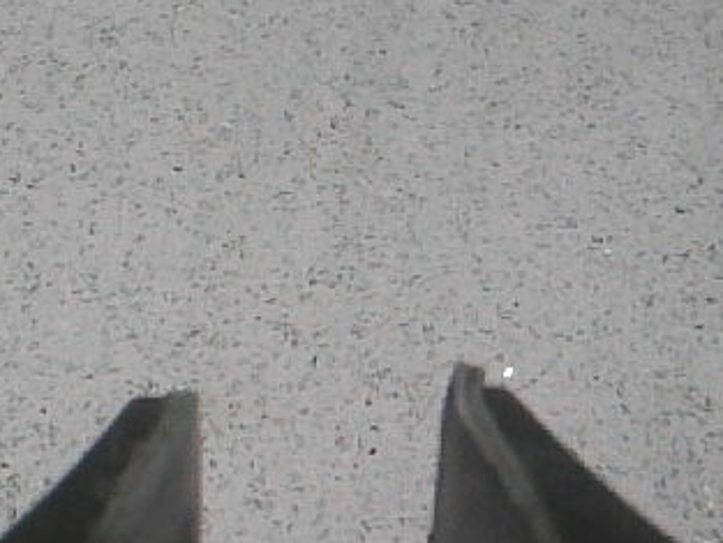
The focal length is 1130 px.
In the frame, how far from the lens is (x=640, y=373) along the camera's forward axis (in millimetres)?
341

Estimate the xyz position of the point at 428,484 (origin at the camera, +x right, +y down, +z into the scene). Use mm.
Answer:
(18, 58, 316)

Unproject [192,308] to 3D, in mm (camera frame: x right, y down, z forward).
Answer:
(-51, 11, 339)

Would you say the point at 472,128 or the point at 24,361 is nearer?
the point at 24,361

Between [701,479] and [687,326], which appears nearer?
[701,479]

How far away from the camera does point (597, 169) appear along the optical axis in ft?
1.253

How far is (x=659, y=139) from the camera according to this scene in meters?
0.392

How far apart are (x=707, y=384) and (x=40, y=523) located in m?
0.283

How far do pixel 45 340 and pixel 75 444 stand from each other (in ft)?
0.112

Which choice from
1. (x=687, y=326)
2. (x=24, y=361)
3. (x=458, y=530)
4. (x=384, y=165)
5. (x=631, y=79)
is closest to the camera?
(x=458, y=530)

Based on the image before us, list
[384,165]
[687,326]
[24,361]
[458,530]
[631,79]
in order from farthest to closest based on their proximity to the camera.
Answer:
[631,79] → [384,165] → [687,326] → [24,361] → [458,530]

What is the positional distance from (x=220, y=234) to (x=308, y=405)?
6.4 centimetres

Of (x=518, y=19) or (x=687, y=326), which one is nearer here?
(x=687, y=326)

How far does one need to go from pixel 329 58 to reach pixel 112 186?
0.304ft

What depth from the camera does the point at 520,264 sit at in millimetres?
358

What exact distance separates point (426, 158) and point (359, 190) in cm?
2.7

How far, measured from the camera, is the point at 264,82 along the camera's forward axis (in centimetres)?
39.1

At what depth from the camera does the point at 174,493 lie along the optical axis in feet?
0.347

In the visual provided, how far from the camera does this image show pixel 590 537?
0.086 metres

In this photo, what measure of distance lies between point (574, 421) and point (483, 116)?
0.377 feet

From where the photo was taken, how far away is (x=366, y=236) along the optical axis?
14.14 inches

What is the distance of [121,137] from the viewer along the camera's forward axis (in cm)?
37.2

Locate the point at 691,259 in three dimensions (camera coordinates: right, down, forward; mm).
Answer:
(105, -4, 365)
